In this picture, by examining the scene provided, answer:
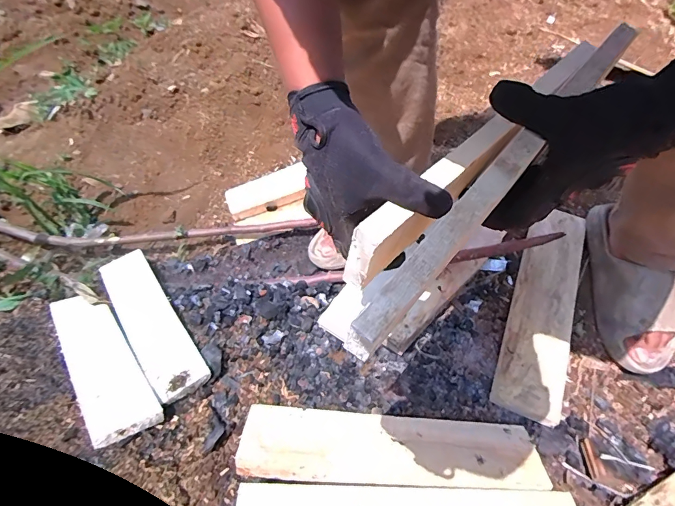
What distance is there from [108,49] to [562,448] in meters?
1.771

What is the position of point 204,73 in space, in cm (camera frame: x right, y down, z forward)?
(-37.6, -50.6, 110.5)

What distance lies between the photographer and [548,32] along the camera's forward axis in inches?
49.47

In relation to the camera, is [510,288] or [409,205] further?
[510,288]

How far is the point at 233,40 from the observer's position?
46.07 inches

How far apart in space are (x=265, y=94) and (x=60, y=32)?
41.02 inches

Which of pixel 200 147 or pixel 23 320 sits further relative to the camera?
pixel 200 147

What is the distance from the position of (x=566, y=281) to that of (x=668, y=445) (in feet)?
0.861

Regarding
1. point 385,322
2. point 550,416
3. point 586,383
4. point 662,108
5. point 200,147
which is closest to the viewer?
point 385,322

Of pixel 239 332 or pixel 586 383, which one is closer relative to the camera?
pixel 586 383

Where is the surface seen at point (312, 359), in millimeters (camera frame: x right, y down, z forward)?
(-42, 179, 657)

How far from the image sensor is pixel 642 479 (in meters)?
0.536

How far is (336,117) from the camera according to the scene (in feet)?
1.044

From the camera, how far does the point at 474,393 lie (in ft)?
1.948

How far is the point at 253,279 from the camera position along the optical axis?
0.792 metres

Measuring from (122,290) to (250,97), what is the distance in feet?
1.954

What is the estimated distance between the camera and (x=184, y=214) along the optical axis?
948mm

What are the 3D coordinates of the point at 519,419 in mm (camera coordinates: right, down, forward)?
(272, 248, 585)

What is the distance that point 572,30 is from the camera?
124.4 centimetres

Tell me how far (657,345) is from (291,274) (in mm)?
624

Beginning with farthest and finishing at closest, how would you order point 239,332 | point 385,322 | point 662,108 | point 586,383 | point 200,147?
point 200,147
point 239,332
point 586,383
point 662,108
point 385,322

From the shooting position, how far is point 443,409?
58.1cm

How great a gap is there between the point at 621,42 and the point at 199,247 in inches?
32.27
